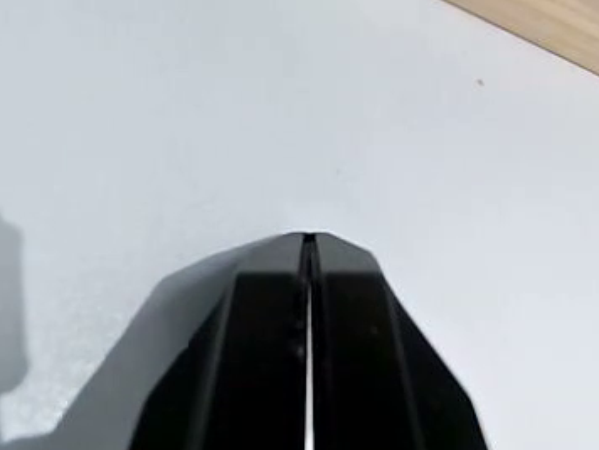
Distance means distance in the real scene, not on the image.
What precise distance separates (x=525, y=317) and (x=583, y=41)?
113 mm

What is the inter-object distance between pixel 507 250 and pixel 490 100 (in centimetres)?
5.0

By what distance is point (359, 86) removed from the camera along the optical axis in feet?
0.427

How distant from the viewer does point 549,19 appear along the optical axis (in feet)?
0.567

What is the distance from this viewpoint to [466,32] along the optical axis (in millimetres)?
163

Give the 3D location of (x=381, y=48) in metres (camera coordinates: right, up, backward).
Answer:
(0.023, 0.049, -0.139)

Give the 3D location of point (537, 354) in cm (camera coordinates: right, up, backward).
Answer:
(6.2, -3.4, -13.2)

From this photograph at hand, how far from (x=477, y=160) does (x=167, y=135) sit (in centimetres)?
8.8

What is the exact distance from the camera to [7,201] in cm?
8.3

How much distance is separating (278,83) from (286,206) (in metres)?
0.030

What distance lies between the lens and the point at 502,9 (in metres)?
0.167

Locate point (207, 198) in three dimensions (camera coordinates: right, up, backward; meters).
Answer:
(-0.018, 0.005, -0.101)

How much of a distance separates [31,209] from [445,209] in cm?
9.5

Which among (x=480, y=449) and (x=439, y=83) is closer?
(x=480, y=449)

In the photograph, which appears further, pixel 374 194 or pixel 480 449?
pixel 374 194

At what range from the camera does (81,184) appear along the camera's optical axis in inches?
3.57

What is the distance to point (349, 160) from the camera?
12.1 centimetres

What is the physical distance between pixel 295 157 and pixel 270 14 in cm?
3.7

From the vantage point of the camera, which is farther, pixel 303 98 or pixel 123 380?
pixel 303 98

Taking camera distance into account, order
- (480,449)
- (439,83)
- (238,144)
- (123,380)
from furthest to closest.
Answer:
1. (439,83)
2. (238,144)
3. (123,380)
4. (480,449)

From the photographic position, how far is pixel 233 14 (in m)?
0.117

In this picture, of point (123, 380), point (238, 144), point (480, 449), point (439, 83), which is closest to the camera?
point (480, 449)

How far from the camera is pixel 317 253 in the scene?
0.093m
